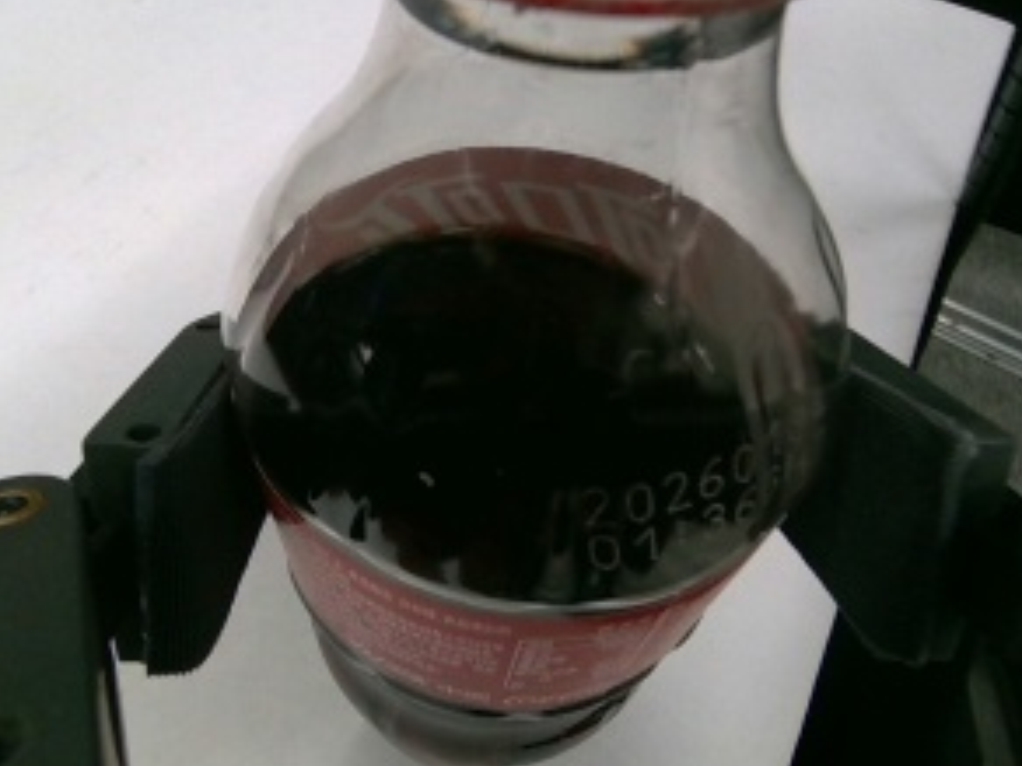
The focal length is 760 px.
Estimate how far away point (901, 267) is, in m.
0.270
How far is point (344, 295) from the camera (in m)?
0.071
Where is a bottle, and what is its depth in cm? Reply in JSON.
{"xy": [533, 323], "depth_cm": 6.6}
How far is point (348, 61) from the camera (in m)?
0.321
